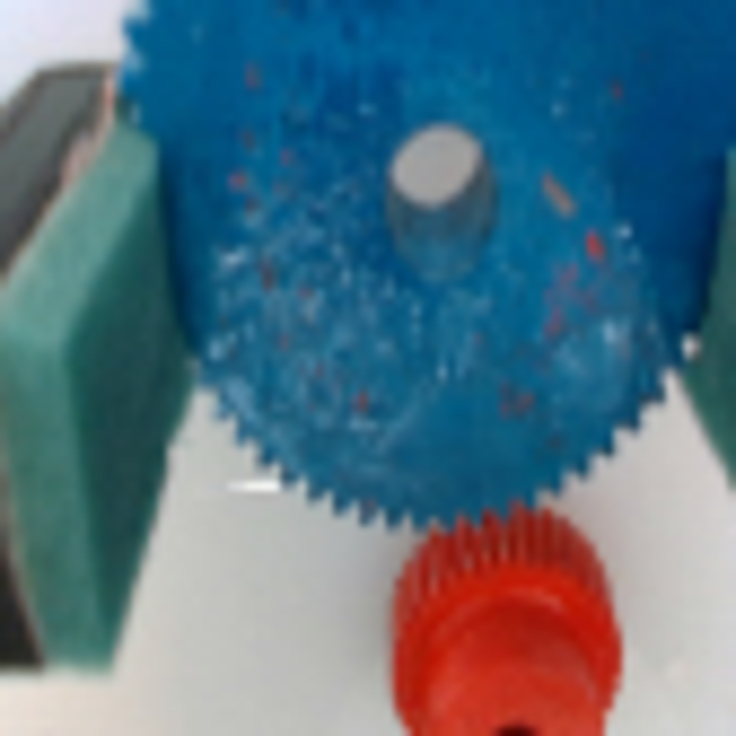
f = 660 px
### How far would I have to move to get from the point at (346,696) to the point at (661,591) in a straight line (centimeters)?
about 19.1 cm

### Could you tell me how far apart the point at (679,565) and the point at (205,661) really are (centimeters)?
about 27.2 cm

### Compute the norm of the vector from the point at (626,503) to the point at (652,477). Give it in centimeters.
about 1.9 cm

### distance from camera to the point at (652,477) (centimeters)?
about 31.6 cm

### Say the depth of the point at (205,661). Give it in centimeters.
about 34.8 cm

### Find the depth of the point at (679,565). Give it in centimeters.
about 33.4 cm

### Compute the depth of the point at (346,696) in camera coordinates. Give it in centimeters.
about 35.6 cm

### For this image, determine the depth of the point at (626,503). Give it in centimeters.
about 32.0 cm

